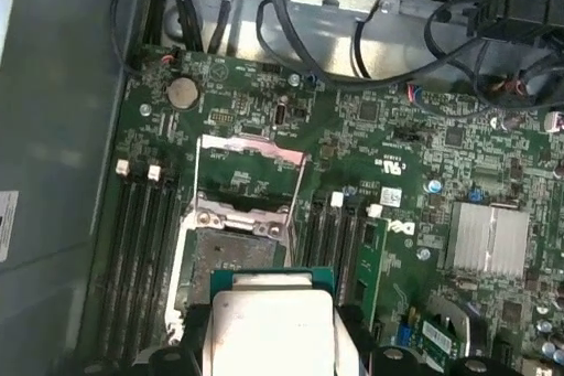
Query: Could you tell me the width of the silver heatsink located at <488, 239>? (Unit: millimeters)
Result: Approximately 46 millimeters
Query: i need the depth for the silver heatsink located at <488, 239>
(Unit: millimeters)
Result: Approximately 270 millimeters
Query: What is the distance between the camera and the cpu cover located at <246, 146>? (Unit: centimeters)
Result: Approximately 28.8 centimeters
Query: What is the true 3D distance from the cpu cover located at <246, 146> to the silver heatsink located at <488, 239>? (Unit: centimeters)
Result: Approximately 16.3 centimeters
